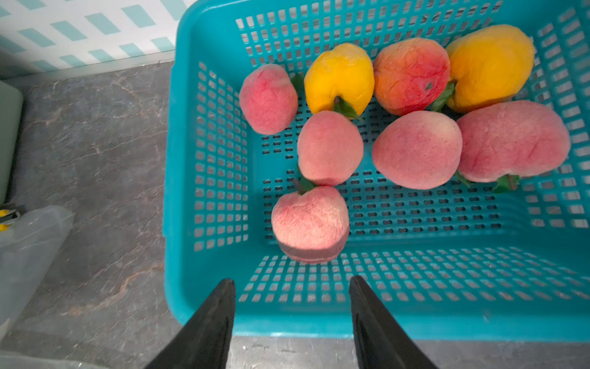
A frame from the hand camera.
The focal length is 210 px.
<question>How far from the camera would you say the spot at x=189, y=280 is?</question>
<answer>159mm</answer>
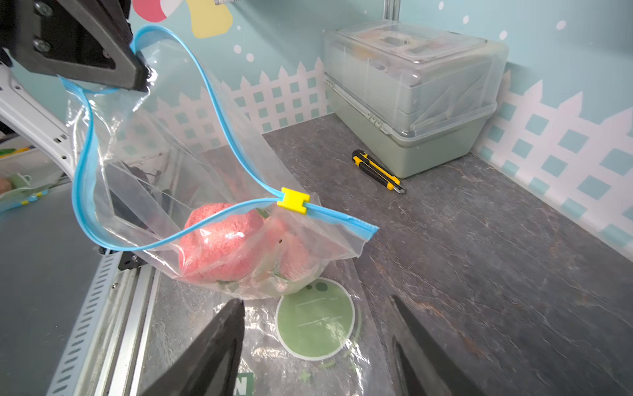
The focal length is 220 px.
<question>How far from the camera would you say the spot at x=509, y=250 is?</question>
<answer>355mm</answer>
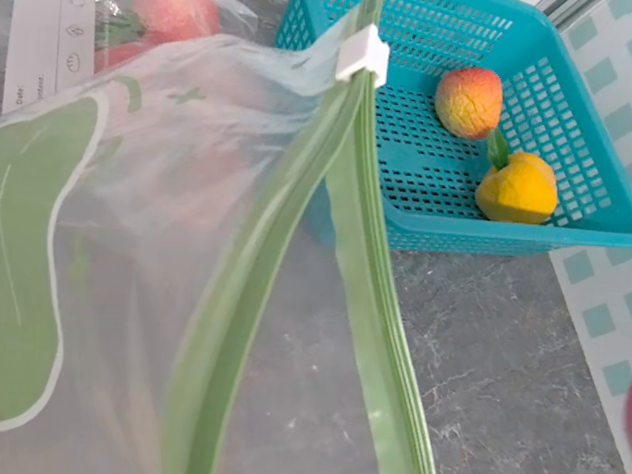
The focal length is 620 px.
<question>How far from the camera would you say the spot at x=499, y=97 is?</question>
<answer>699mm</answer>
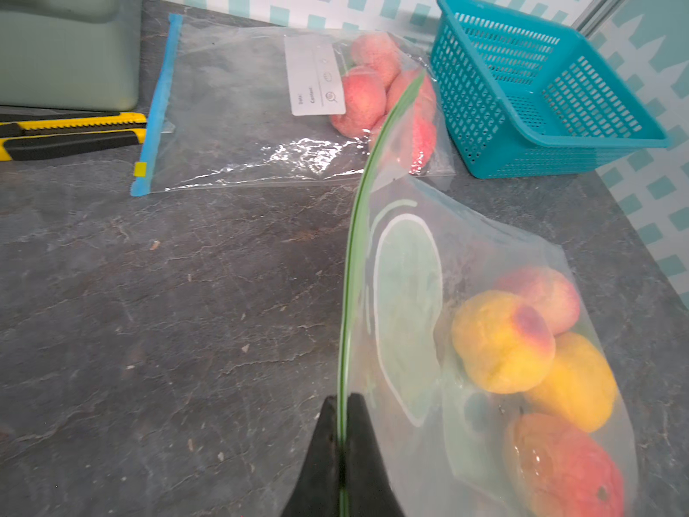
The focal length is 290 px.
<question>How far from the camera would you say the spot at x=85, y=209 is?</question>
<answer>235mm</answer>
